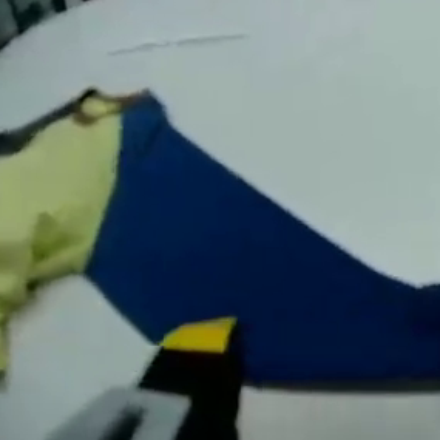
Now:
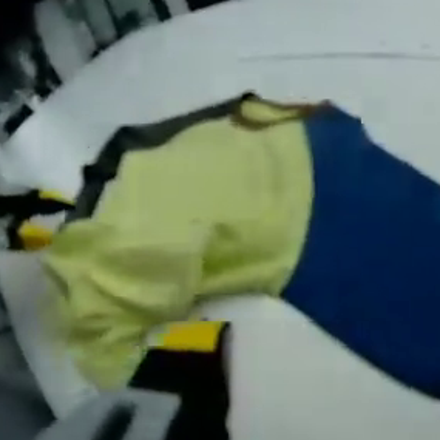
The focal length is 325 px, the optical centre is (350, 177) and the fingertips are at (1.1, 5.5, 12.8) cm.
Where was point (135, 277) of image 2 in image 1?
out of view
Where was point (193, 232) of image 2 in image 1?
[24, 223]
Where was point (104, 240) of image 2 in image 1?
out of view
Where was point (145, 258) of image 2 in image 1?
out of view
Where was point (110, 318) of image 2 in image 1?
out of view
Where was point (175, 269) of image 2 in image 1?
[13, 258]
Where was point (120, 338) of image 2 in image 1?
out of view
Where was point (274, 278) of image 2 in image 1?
[78, 260]
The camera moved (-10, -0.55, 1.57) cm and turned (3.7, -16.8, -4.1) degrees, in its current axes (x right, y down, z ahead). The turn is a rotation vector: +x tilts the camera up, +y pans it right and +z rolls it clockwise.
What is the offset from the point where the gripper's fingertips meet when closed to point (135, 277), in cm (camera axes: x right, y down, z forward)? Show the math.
Same point in image 1: out of view, so can't triangulate
Estimated depth: about 19.3 cm
Right of the camera: about -15.8 cm
Down from the camera: about 7.3 cm
Offset = (right, down, depth) - fingertips = (-15.8, 7.3, 19.3) - (1.1, 5.5, 12.8) = (-16.9, 1.8, 6.5) cm
Would the fingertips close on that exact spot? no
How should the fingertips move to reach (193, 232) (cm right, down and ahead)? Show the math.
Same point in image 1: (24, 223)
Lens distortion: too large to triangulate
Estimated depth: about 21.7 cm
Right of the camera: about -11.5 cm
Down from the camera: about 4.0 cm
Offset = (right, down, depth) - fingertips = (-11.5, 4.0, 21.7) - (1.1, 5.5, 12.8) = (-12.6, -1.5, 8.9) cm
Would the fingertips close on that exact spot? no
